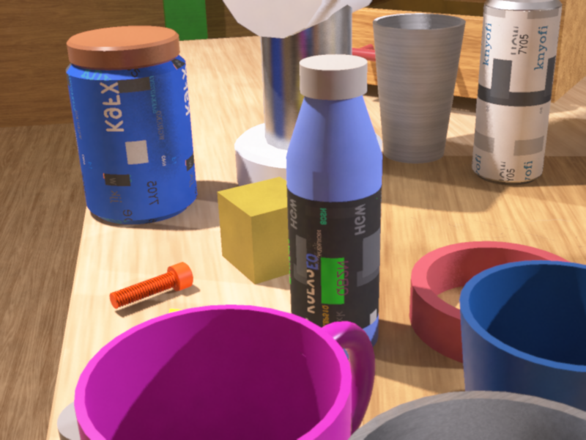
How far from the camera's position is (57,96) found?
3225 mm

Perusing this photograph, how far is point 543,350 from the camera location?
0.934ft

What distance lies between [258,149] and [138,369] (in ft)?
1.028

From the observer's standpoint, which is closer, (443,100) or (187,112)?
(187,112)

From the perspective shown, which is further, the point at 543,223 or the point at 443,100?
the point at 443,100

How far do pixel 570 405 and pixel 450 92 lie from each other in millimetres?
409

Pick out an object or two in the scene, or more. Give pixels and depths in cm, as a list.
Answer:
- cup (416,82): 58.3 cm
- bottle (335,197): 33.8 cm

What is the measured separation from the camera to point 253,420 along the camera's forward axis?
285 mm

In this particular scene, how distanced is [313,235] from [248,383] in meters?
0.092

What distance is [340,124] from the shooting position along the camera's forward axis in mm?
330

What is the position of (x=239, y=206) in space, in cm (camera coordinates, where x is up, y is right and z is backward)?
(0.8, -3.2, -44.4)

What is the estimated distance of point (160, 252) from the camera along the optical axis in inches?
19.33

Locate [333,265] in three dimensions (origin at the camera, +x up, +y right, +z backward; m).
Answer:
(-0.021, 0.019, -0.352)

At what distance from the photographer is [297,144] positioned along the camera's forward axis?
1.118ft

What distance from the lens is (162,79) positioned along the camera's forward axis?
494 mm

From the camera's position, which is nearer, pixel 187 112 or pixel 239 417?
pixel 239 417

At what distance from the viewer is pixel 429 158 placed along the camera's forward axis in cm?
61.8

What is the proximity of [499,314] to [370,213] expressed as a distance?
0.090 meters
